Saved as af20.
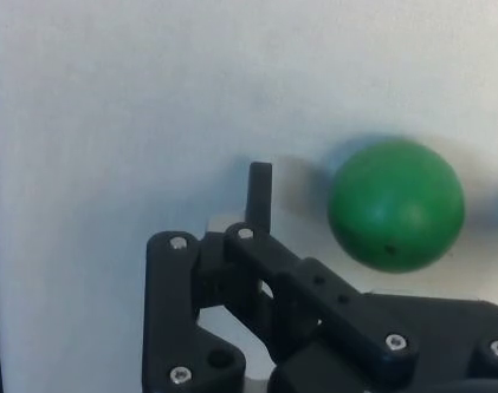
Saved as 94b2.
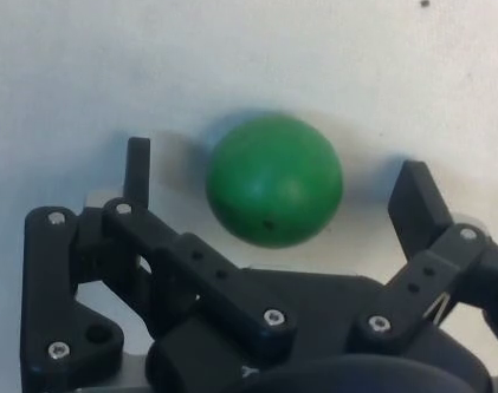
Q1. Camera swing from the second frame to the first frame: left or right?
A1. left

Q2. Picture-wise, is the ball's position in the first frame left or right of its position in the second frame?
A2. right

